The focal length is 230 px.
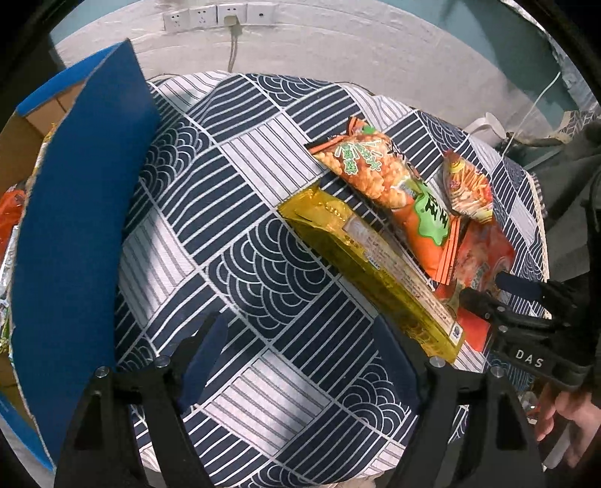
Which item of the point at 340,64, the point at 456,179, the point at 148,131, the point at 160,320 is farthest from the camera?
the point at 340,64

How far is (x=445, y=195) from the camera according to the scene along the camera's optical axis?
228mm

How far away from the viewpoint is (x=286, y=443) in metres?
0.138

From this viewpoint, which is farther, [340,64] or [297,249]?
[340,64]

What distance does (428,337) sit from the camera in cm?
16.7

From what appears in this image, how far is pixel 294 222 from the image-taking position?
6.68 inches

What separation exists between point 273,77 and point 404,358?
0.849 feet

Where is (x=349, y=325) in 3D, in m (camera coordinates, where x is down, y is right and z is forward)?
(0.059, 0.042, 0.180)

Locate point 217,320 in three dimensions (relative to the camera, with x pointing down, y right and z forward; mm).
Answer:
(31, -38, 100)

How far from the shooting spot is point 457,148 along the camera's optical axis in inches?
9.09

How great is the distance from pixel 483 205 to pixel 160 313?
1.046 ft

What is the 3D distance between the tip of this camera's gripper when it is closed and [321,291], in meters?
0.052

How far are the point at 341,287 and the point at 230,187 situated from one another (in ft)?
0.392

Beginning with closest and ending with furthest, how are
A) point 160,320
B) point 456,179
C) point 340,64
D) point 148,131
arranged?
point 160,320 < point 148,131 < point 456,179 < point 340,64

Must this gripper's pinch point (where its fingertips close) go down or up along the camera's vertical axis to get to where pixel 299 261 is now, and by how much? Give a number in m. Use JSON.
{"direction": "up", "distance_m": 0.029}

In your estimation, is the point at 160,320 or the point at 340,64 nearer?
the point at 160,320

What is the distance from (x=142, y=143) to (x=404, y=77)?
81.5cm

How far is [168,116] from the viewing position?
0.593 feet

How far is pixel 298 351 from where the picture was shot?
163 millimetres

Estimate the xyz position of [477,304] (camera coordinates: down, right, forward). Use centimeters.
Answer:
(4.0, 13.9, 13.7)

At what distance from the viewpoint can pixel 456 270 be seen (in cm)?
19.8

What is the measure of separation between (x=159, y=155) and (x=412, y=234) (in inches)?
9.21

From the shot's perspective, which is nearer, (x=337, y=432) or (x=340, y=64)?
(x=337, y=432)

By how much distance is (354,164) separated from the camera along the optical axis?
150 mm

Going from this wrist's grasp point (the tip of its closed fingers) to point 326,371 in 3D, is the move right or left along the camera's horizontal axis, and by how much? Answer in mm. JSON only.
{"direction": "right", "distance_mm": 22}

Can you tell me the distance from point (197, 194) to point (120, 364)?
0.162m

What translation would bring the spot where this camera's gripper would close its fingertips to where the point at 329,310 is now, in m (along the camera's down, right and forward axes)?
(0.011, 0.025, 0.048)
